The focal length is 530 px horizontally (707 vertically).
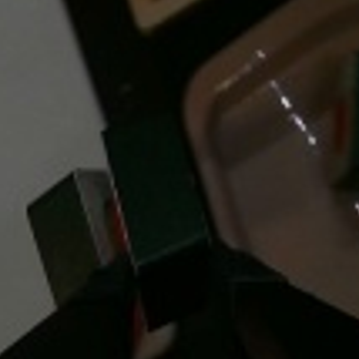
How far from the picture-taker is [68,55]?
254 millimetres

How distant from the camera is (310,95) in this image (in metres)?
0.246

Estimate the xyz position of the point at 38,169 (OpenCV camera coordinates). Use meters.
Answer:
(-0.068, -0.004, 0.249)

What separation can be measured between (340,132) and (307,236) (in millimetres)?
38

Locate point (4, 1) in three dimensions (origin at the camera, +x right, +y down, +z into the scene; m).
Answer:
(-0.087, -0.066, 0.259)

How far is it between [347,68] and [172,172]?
115 millimetres

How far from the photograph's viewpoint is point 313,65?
0.812 feet

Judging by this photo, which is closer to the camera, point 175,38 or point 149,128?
point 149,128

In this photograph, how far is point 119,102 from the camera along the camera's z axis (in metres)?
0.252

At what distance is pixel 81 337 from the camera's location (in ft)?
0.311

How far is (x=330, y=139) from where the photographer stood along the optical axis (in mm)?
243

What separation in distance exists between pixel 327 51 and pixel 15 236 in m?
0.160

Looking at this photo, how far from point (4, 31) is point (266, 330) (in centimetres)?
20.6

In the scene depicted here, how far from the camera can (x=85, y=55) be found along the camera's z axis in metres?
0.255

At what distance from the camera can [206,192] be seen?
0.773ft

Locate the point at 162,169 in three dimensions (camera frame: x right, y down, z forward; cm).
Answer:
(-0.4, -0.2, 13.1)

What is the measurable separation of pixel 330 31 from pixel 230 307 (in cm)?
15.5

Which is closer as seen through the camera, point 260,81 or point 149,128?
point 149,128

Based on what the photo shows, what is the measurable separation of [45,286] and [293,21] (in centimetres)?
14.6

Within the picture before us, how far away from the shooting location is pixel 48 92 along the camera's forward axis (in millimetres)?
253
